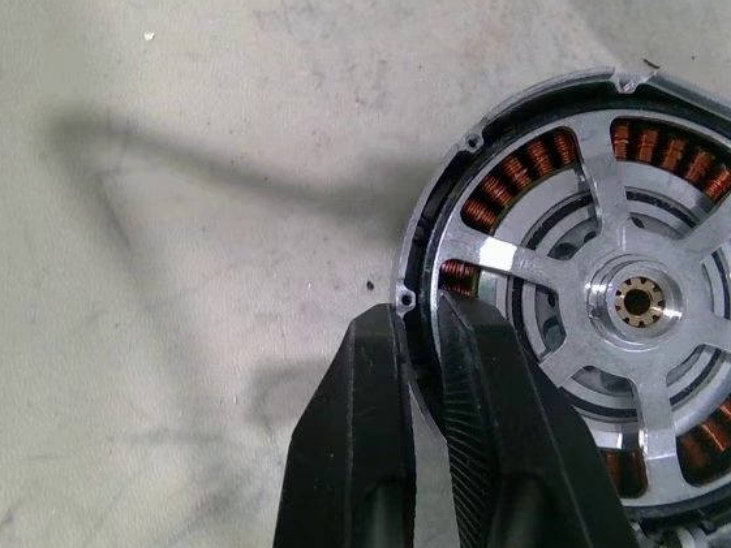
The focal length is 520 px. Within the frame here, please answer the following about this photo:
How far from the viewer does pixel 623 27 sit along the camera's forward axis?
5.79 inches

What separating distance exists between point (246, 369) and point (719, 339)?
0.331 feet

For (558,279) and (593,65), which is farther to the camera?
(593,65)

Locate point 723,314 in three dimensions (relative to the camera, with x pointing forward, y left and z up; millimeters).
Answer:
(105, -74, -8)

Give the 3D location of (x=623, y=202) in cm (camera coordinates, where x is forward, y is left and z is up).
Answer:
(10.3, -5.2, 1.4)

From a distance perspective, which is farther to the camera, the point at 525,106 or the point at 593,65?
the point at 593,65

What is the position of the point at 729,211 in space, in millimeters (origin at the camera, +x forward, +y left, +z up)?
(102, -73, 13)

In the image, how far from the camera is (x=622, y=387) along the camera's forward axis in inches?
4.14

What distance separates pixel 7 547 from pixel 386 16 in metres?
0.156

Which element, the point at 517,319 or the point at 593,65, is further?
the point at 593,65

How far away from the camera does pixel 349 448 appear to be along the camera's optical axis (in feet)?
0.206

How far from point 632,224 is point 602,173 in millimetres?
12

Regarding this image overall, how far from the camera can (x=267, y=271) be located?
12.4 cm

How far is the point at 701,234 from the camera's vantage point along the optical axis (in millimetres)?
102

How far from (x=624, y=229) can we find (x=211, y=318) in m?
0.092

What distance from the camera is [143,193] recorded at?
4.77 inches

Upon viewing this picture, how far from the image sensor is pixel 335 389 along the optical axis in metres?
0.071

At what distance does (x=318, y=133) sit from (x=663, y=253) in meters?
0.084

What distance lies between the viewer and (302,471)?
0.202ft

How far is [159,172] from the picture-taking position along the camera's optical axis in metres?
0.122

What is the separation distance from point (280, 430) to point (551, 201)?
79mm
